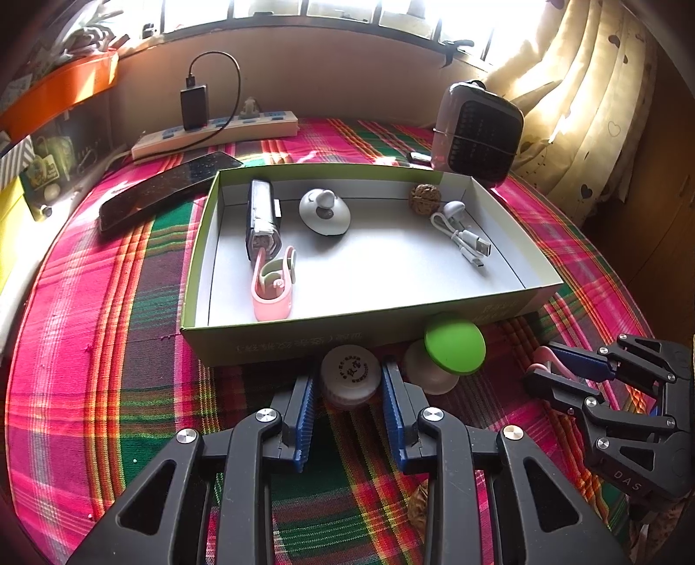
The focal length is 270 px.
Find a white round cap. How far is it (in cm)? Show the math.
Location: (351, 371)
Edge pixels: (348, 344), (353, 407)
Apparent size = √((353 - 348)² + (407 - 344)²) = 63 px
Real size ≈ 2.8 cm
Depth = focal length · real size / apparent size = 270 · 2.8 / 63 = 12.0 cm
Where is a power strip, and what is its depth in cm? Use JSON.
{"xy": [271, 124], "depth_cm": 30.8}
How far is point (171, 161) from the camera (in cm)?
26.7
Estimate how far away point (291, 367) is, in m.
0.128
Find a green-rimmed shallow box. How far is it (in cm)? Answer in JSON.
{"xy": [368, 287], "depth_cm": 16.6}
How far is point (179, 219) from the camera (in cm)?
18.6
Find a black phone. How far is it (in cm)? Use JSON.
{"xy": [138, 203], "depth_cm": 18.1}
